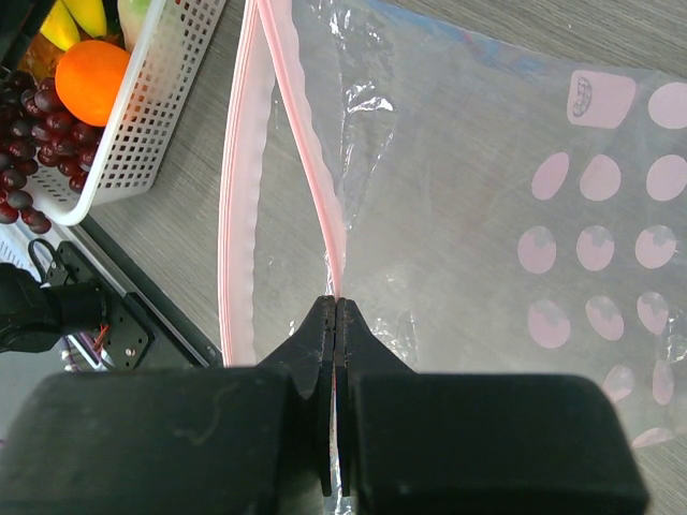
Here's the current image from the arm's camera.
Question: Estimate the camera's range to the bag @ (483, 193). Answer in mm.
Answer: Approx. 345 mm.

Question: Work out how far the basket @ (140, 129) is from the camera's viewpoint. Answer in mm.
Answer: Approx. 415 mm.

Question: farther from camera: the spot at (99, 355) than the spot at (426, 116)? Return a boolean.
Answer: True

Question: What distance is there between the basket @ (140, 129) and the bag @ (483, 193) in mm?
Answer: Approx. 334 mm.

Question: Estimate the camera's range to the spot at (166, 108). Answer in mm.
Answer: Approx. 435 mm.

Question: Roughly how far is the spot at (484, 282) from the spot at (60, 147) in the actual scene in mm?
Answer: Approx. 406 mm.

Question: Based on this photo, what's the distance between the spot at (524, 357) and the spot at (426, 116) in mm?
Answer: Approx. 217 mm.

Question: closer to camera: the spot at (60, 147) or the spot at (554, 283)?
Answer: The spot at (554, 283).

